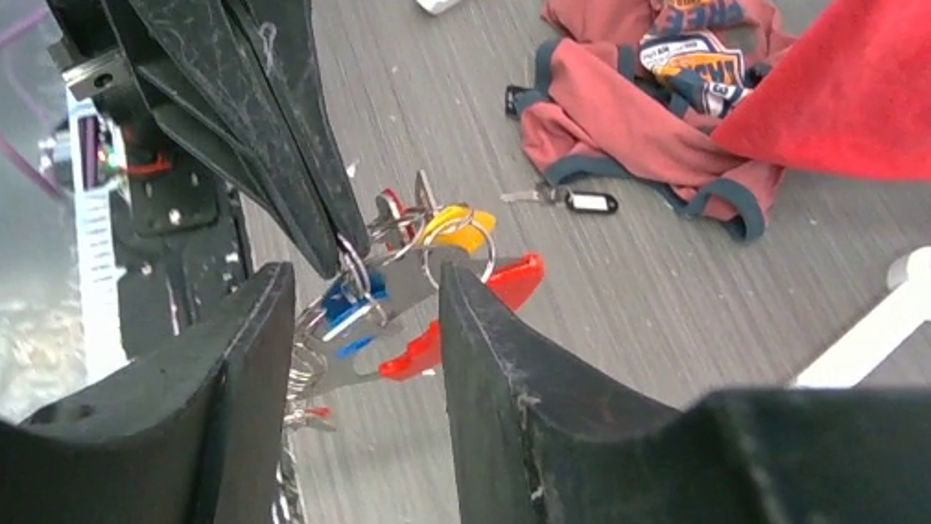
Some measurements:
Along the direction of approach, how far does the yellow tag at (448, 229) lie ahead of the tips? Only counting the approach direction, the yellow tag at (448, 229) is forward of the fingertip plane by 1.7 inches.
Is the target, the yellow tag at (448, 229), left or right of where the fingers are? Relative to the end effector, the yellow tag at (448, 229) falls on the right.
